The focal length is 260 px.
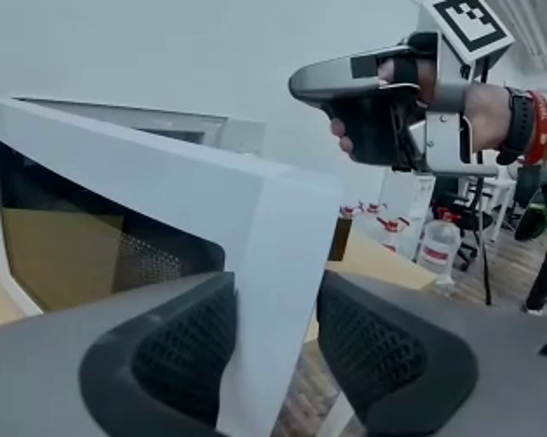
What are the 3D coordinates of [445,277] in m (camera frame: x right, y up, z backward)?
(1.383, -0.550, -2.003)

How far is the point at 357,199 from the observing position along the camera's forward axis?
203.9cm

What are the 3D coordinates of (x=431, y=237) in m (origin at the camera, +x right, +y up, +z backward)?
(1.242, -0.204, -1.966)

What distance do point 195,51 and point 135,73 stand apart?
317 millimetres

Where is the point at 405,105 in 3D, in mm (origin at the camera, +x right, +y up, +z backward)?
(114, 92, -196)

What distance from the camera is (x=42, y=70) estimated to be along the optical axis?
0.807m

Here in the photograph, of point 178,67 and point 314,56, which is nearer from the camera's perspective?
point 178,67

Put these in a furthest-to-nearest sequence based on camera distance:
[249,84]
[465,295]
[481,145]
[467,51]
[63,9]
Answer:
[465,295], [249,84], [63,9], [481,145], [467,51]

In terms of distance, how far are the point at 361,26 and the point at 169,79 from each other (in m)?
1.344

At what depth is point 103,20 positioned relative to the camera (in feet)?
2.707

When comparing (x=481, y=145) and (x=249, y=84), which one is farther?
(x=249, y=84)

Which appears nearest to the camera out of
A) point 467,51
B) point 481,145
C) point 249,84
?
point 467,51

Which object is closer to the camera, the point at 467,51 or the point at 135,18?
the point at 467,51

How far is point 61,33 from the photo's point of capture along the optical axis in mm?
772

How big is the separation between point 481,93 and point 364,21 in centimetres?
182.6

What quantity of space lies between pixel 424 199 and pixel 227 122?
2024mm

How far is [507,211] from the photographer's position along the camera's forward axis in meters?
3.769

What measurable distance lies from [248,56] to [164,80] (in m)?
0.462

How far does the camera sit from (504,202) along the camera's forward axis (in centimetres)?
266.1

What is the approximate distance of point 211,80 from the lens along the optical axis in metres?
1.177

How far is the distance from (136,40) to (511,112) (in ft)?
4.394

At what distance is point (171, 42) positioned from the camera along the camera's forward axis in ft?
3.304

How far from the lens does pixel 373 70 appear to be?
0.578 ft
